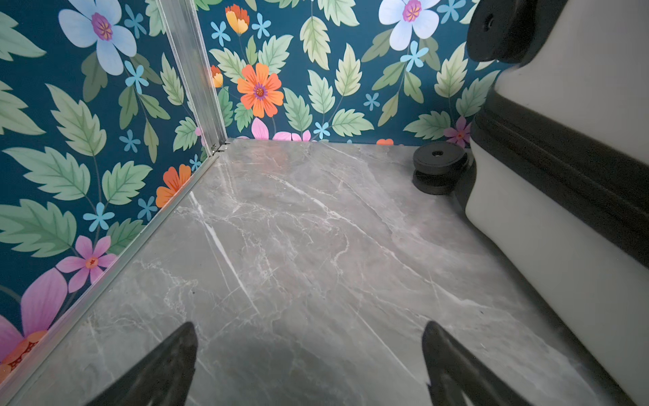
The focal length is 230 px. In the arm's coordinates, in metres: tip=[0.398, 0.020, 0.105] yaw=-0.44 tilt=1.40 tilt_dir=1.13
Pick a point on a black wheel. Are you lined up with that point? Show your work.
Black wheel: at (438, 165)
Spot straight below the gripper: below the picture
Gap right in the picture ≈ 0.161 m
Gap up in the picture ≈ 0.208 m
Picture right, in the arm's axes = (cos(yaw), sin(yaw)) = (cos(-0.44), sin(-0.44)) = (0.905, -0.426)
Picture up, in the arm's axes = (-sin(yaw), cos(yaw)) = (0.426, 0.905)
Move = gap right × picture right + gap up × picture up = 0.161 × (0.905, -0.426) + 0.208 × (0.426, 0.905) = (0.234, 0.120) m
New position = tip + move = (0.398, 0.020) + (0.234, 0.120) = (0.632, 0.140) m
Distance to move = √(0.234² + 0.120²) = 0.263 m
Lined up (within 0.02 m)? 0.263 ≥ 0.02, so no
